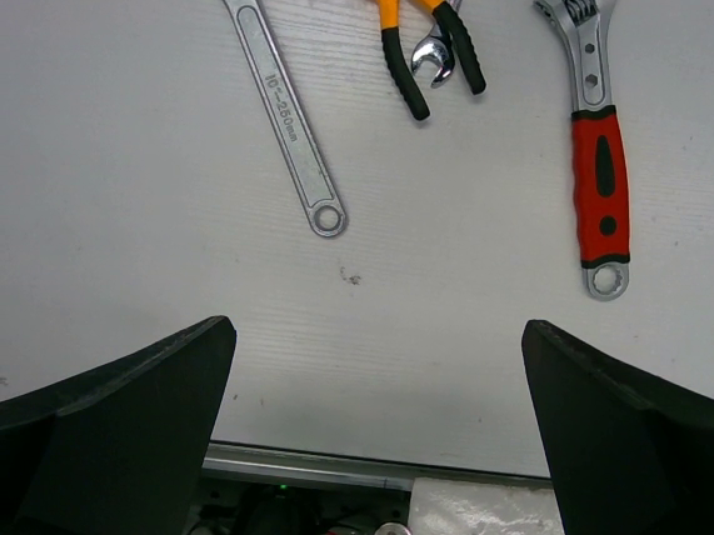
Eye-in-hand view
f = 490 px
Q1. If the small silver wrench at pixel x=434, y=49 slid into the red-handled adjustable wrench at pixel x=579, y=5, which way would the red-handled adjustable wrench at pixel x=579, y=5 get knocked from the camera's view, left or right?
A1. right

Q2. To move the small silver wrench at pixel x=434, y=49 onto the spot of the red-handled adjustable wrench at pixel x=579, y=5 by the shortest path, which way does it go in the image, left or right?
A2. right

